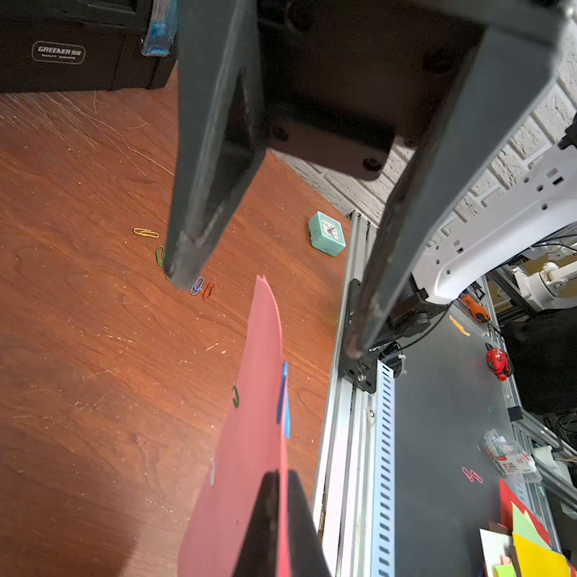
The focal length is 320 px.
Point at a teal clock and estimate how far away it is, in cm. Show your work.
Position in the image: (326, 233)
Edge pixels: (308, 224), (345, 244)
Span in the image = sqrt((345 - 308)^2 + (244 - 224)^2) = 42 px
Actual span: about 7.5 cm
Distance = focal length * actual span / span in the image = 320 * 7.5 / 42 = 57.1 cm
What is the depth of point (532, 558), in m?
0.49
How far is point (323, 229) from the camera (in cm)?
56.5
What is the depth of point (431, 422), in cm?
53.9
